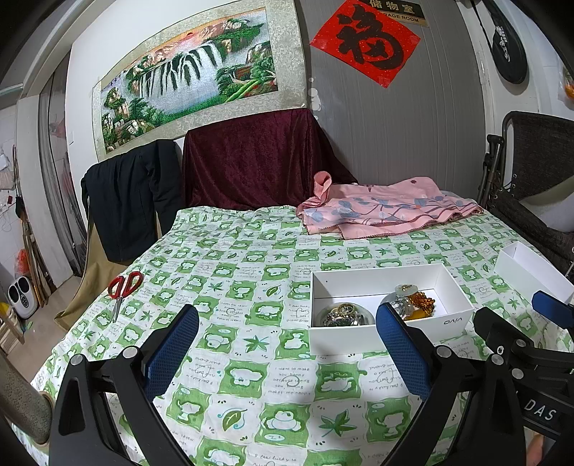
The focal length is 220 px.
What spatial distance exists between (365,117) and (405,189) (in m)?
0.298

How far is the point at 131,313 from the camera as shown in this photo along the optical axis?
0.281 m

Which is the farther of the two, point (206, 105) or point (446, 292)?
point (206, 105)

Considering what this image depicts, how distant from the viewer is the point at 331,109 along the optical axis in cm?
67.9

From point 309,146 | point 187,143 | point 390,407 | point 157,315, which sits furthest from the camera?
point 187,143

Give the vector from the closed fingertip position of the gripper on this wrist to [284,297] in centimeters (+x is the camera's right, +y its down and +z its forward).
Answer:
(-0.4, 3.9, 16.8)

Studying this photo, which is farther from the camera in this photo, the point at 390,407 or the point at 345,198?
the point at 345,198

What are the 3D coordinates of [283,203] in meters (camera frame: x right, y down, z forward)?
(-0.014, -0.119, 0.635)

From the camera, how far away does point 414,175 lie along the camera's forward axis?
0.731 metres

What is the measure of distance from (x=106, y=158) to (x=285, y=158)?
3.465 feet

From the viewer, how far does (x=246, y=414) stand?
0.502 feet

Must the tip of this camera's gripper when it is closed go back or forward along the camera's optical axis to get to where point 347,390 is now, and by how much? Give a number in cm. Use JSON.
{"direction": "forward", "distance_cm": 3.7}

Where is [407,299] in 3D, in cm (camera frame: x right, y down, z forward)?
(13.9, 6.5, 22.4)

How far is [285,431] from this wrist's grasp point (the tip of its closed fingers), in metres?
0.124

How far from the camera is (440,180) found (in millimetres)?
713

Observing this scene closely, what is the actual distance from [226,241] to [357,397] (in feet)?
1.340

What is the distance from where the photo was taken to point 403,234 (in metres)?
0.418

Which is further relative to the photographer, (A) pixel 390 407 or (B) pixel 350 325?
(B) pixel 350 325

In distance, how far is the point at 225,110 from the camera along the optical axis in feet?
2.275

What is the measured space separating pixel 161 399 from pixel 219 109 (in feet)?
2.845

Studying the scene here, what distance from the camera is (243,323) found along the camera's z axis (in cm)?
26.3

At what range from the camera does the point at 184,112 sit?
0.711m

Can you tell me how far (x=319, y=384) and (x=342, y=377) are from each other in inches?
0.92

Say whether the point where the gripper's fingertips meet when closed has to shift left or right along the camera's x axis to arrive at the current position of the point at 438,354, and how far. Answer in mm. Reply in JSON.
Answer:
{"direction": "right", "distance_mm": 53}

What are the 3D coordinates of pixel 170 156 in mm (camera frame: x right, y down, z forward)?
(-470, -350, 747)

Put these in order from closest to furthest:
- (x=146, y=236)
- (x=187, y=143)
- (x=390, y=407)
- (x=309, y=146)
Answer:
1. (x=390, y=407)
2. (x=309, y=146)
3. (x=187, y=143)
4. (x=146, y=236)

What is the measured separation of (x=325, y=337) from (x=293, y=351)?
0.150ft
